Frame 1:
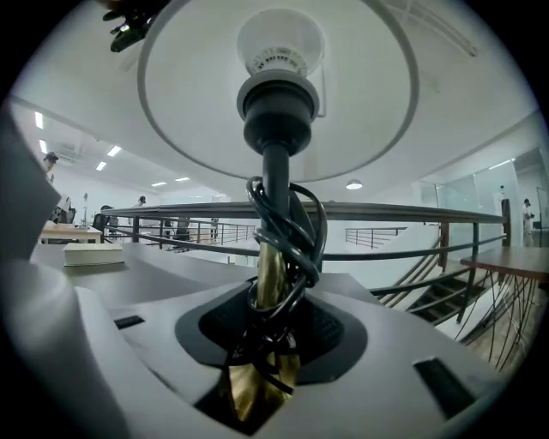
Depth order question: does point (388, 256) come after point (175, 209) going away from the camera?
no
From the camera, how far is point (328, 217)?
about 51.8 cm
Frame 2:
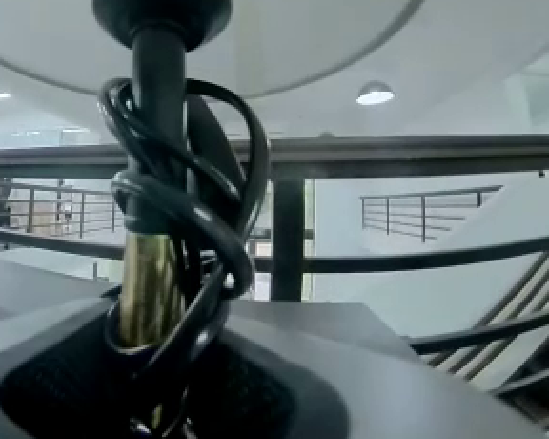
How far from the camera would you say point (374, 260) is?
about 59.9 cm
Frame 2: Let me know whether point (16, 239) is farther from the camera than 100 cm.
no
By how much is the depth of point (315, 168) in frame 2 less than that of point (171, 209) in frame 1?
13.0 cm
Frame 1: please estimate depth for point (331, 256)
about 52.5 cm
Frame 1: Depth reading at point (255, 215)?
about 58.4 cm
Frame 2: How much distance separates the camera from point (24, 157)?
about 49.5 cm
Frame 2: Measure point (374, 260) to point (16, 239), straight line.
about 83.2 cm
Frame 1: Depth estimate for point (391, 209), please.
about 46.2 cm
